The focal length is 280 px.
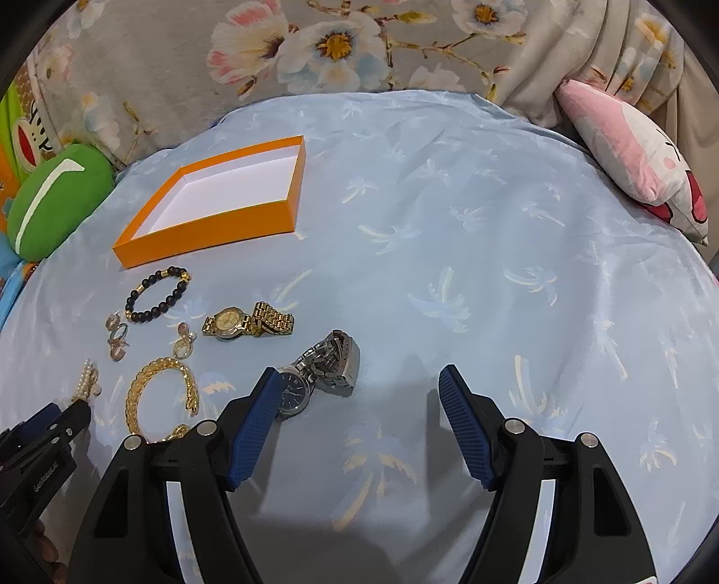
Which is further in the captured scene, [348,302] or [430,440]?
[348,302]

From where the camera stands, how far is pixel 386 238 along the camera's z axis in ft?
0.711

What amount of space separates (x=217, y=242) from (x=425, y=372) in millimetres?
207

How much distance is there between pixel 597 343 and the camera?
0.134m

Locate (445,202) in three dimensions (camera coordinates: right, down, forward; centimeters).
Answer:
(8.2, -9.7, 25.0)

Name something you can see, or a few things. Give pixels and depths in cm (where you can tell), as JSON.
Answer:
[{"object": "pink plush pillow", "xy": [638, 153]}, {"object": "silver watch", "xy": [324, 366], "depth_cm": 13.5}]

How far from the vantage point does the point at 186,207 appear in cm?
29.5

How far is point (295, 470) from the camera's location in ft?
0.367

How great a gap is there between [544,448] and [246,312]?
0.179m

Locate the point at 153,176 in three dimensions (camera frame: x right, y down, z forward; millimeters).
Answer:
(-398, -241, 383)

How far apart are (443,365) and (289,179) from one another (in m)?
0.279

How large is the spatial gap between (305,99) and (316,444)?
22.44 inches

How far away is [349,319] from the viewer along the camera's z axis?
168 millimetres

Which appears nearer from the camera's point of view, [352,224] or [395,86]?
[352,224]

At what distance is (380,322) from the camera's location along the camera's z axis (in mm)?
165

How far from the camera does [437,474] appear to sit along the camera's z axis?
107mm

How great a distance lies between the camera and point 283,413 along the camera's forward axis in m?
0.130

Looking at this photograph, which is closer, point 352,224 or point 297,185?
point 352,224
